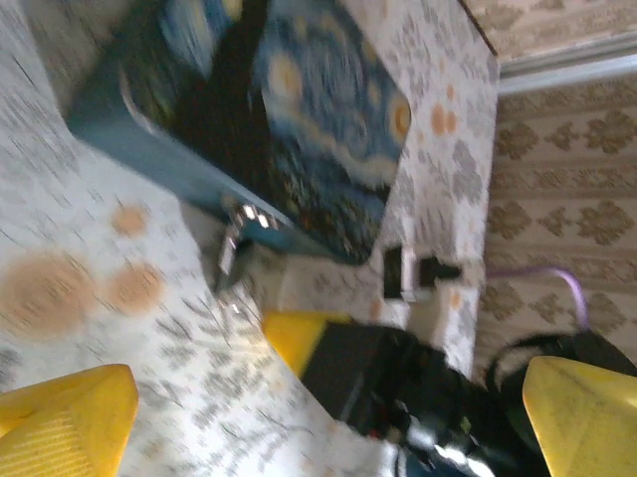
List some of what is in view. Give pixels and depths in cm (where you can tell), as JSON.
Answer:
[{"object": "tin", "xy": [299, 119], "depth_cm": 19.7}, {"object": "padlock", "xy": [234, 243]}]

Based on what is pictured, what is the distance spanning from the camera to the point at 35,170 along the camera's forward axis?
17.6 centimetres

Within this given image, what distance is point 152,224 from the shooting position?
8.62 inches

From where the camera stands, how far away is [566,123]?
0.633 meters

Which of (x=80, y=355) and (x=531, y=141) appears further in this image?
(x=531, y=141)

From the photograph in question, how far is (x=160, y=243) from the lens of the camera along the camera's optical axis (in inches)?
8.79

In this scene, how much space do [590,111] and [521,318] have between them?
352mm

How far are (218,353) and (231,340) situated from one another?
12 millimetres

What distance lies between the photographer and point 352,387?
8.15 inches

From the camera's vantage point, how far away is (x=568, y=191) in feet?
2.035

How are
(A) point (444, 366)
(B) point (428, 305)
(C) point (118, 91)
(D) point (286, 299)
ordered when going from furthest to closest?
1. (B) point (428, 305)
2. (D) point (286, 299)
3. (A) point (444, 366)
4. (C) point (118, 91)

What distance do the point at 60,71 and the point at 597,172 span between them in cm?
69.3

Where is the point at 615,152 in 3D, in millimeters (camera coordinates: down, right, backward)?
(-133, 449, -587)

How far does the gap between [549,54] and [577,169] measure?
19.5 centimetres

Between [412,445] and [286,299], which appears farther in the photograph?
[286,299]

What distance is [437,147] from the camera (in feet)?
1.605

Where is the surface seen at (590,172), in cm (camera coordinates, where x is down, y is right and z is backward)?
(-10.5, 42.3, -60.4)

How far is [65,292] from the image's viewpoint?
0.616ft
